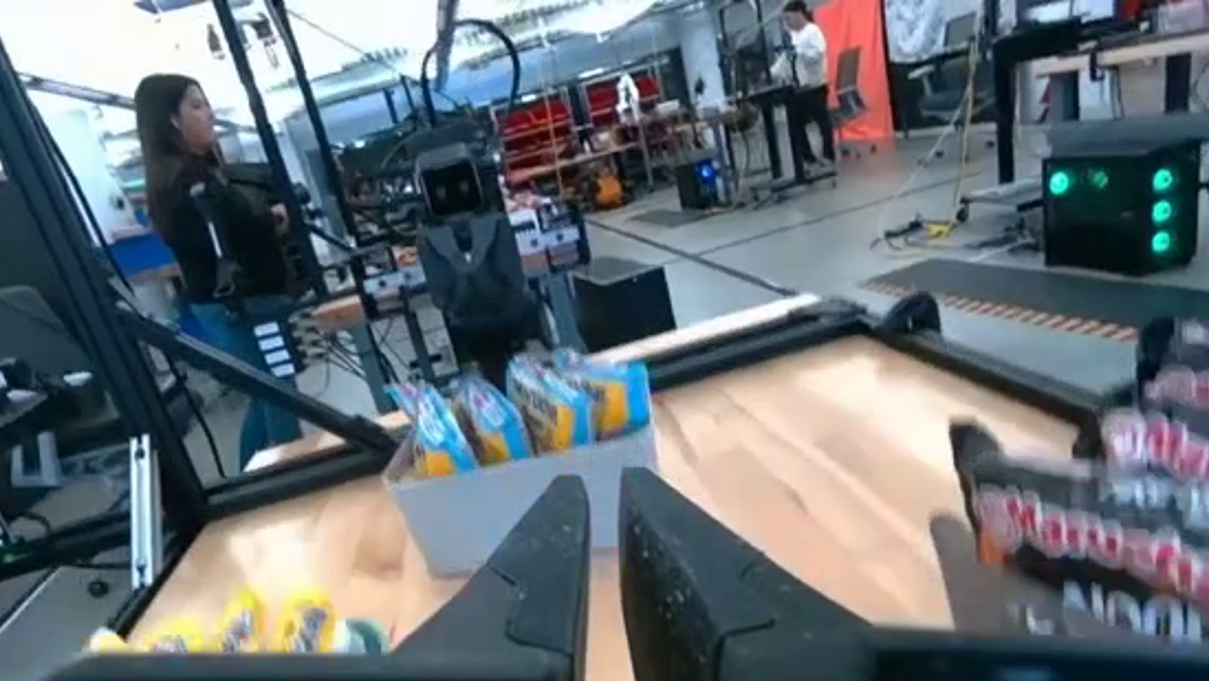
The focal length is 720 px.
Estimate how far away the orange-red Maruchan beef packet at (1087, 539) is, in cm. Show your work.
Actual size ≈ 4.8 cm
Endpoints: (1072, 604), (1104, 467)
Apparent size = sqrt((1104 - 1072)^2 + (604 - 467)^2) = 141 px
Distance from the camera = focal length * actual size / apparent size = 720 * 4.8 / 141 = 24.5 cm
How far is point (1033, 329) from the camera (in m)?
2.559
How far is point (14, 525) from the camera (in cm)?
77.5
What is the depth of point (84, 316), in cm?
67.0
